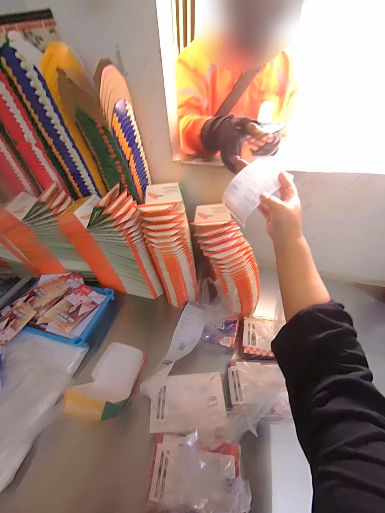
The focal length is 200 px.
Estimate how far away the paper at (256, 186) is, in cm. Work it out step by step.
Opposite edges: (279, 160), (230, 213)
Physical span ≈ 15.3 cm
Span in pixels = sqrt((279 - 230)^2 + (213 - 160)^2) = 72 px
Distance from the camera = focal length * physical span / span in pixels = 200 * 15.3 / 72 = 42.5 cm
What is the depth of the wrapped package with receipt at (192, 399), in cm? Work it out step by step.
Opposite edges: (150, 405), (225, 405)
Physical span ≈ 17.7 cm
Span in pixels = 225 - 150 = 75 px
Distance from the camera = focal length * physical span / span in pixels = 200 * 17.7 / 75 = 47.2 cm
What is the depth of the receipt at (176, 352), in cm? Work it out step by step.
Opposite edges: (201, 307), (149, 397)
Physical span ≈ 29.5 cm
Span in pixels = sqrt((201 - 149)^2 + (397 - 307)^2) = 104 px
Distance from the camera = focal length * physical span / span in pixels = 200 * 29.5 / 104 = 56.7 cm
